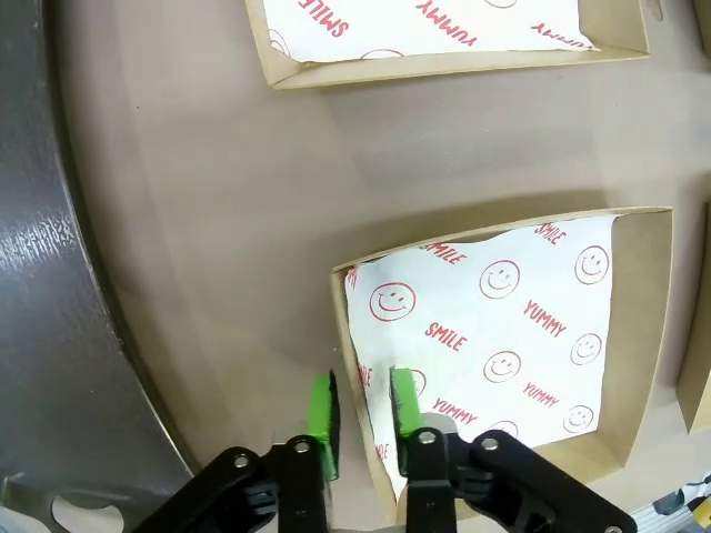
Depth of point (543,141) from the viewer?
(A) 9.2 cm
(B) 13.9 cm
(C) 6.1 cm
B
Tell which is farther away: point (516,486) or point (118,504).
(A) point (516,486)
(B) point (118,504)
B
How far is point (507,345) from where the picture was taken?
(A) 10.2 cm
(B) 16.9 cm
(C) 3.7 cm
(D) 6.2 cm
B
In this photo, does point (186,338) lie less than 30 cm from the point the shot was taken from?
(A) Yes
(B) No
A
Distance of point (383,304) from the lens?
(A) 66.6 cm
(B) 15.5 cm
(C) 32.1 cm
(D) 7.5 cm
B
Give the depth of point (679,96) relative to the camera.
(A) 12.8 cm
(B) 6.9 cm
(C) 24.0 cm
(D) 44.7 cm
A
